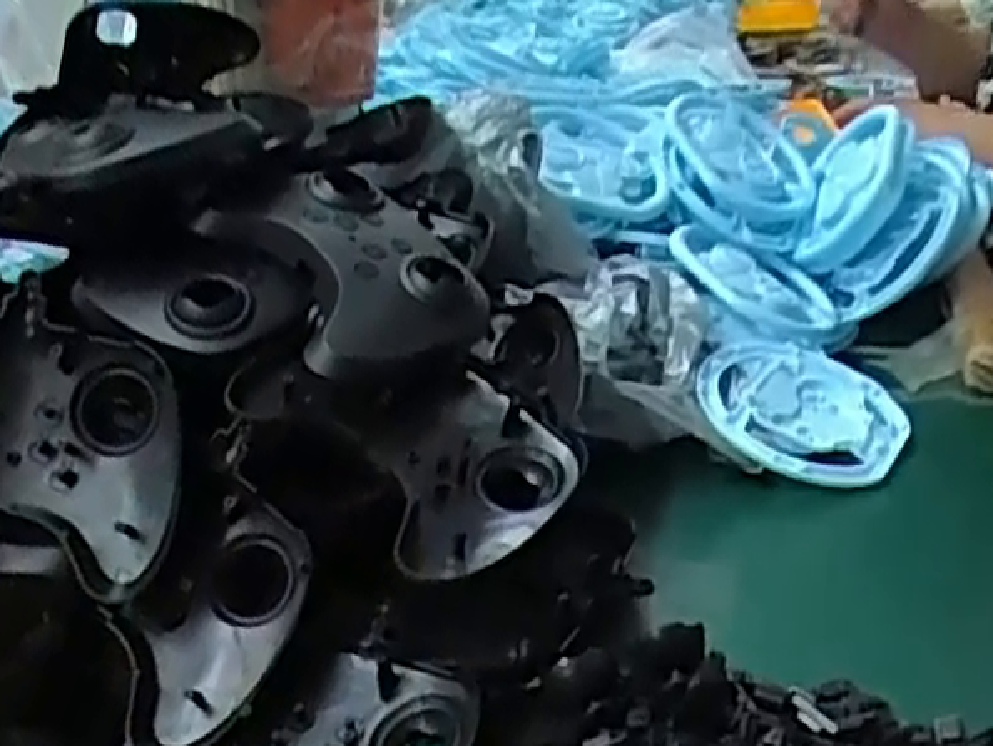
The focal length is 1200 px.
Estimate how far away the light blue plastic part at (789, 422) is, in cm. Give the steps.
Edges: (701, 362), (894, 465)
Actual size ≈ 10.8 cm
Size in the image = √((894 − 701)² + (465 − 362)²) = 219 px
Distance from the camera = focal length × actual size ÷ size in the image = 1200 × 10.8 ÷ 219 = 59.2 cm
